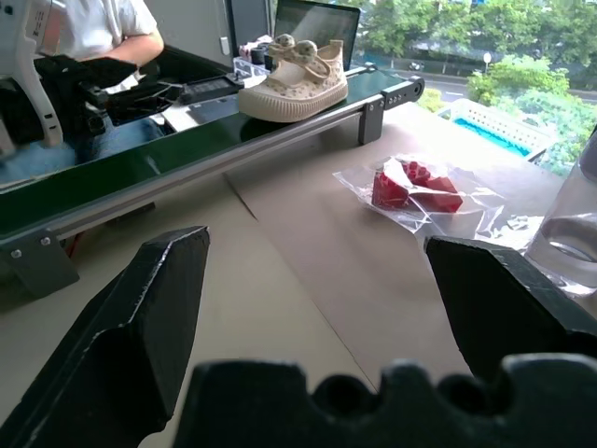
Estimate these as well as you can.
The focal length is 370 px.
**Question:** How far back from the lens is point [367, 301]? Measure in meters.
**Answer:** 0.312m.

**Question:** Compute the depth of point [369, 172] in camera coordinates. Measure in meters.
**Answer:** 0.433m.

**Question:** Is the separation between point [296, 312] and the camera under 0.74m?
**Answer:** Yes.

